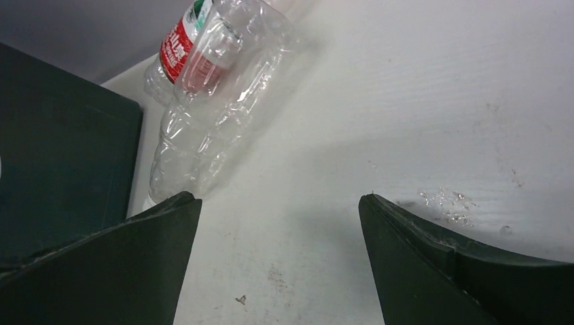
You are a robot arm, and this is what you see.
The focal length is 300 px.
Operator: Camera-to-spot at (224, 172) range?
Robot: 26.7 cm
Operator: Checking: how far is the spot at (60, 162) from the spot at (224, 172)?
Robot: 18.2 cm
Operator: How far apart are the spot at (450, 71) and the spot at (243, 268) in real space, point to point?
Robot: 19.5 cm
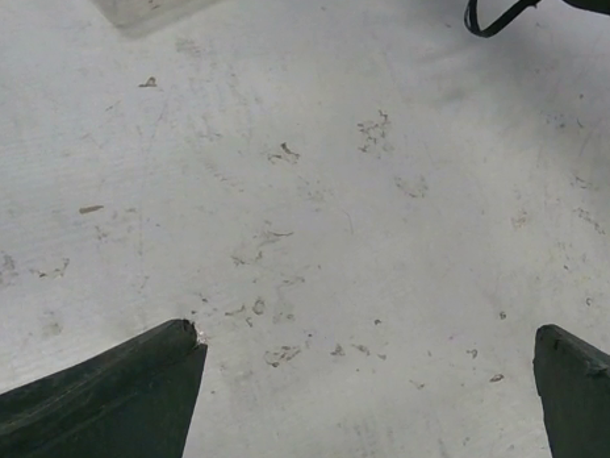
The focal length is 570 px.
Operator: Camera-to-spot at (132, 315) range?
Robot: 33.5 cm
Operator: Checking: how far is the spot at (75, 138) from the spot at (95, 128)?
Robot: 1.3 cm
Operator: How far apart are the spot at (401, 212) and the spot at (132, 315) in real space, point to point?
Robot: 18.5 cm
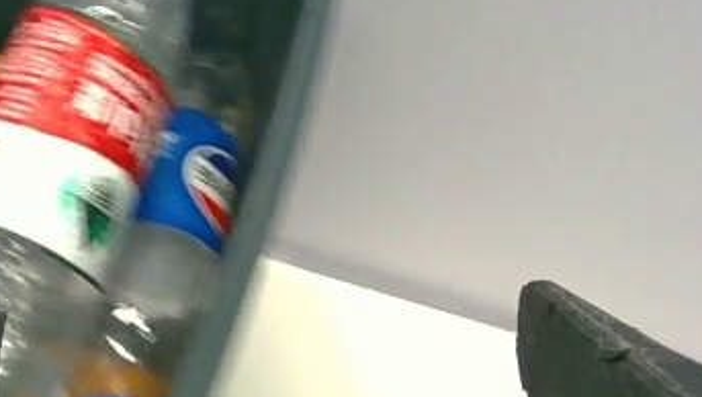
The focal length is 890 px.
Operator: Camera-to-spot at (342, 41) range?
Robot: 53.2 cm
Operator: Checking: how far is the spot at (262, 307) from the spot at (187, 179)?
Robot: 32.6 cm
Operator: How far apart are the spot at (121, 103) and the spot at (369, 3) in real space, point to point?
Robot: 21.7 cm
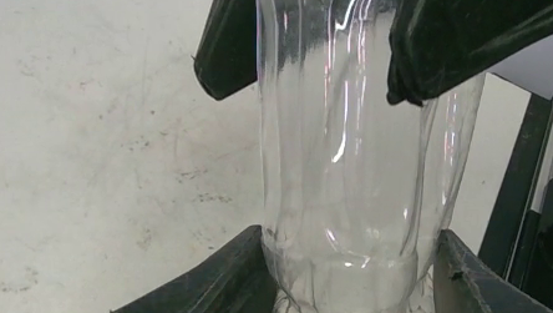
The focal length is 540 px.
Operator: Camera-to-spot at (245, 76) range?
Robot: 17.0 cm
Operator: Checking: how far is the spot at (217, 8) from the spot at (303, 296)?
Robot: 9.1 cm
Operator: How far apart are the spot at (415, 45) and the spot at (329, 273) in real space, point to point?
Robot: 5.6 cm
